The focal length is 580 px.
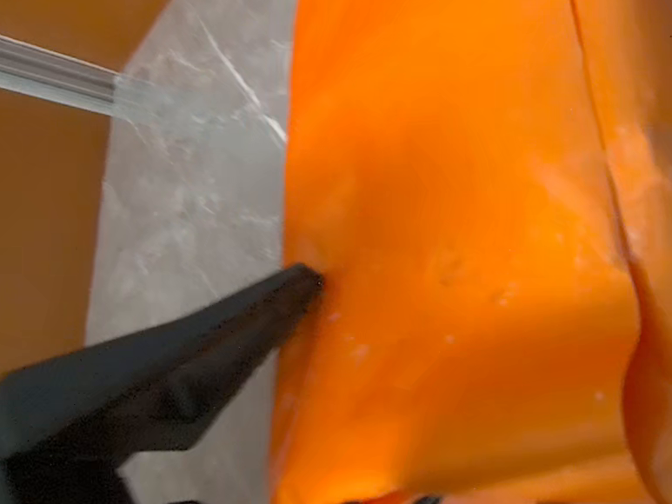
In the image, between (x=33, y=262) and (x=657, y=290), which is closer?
(x=657, y=290)

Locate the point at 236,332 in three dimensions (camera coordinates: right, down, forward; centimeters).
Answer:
(-2.5, 2.0, 17.1)

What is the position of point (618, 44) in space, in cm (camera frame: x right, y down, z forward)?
(5.4, -3.7, 10.2)

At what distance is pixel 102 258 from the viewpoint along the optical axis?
28.15 inches

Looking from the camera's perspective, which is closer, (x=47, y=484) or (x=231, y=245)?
(x=47, y=484)

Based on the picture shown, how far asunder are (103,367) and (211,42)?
41.9cm

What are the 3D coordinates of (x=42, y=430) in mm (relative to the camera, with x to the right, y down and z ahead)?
(-67, 39, 160)

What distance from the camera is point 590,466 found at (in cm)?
8.3

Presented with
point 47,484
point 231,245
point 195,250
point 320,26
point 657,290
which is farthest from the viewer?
point 195,250

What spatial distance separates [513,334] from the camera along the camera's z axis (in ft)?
0.35

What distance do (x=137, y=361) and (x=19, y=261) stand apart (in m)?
0.65

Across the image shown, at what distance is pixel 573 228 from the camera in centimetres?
10.0

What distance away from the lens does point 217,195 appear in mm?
464

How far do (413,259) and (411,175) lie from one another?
0.02m

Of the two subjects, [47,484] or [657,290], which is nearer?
[657,290]

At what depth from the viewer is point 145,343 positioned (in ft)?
0.55

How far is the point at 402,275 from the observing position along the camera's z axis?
143mm

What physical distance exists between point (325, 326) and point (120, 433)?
0.06 m

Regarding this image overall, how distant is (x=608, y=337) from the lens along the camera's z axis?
0.291ft

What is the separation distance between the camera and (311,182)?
0.625 feet

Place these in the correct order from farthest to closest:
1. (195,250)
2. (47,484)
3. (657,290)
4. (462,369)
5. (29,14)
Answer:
1. (29,14)
2. (195,250)
3. (47,484)
4. (462,369)
5. (657,290)

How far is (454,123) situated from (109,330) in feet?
1.89

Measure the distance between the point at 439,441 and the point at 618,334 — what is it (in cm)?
4.0
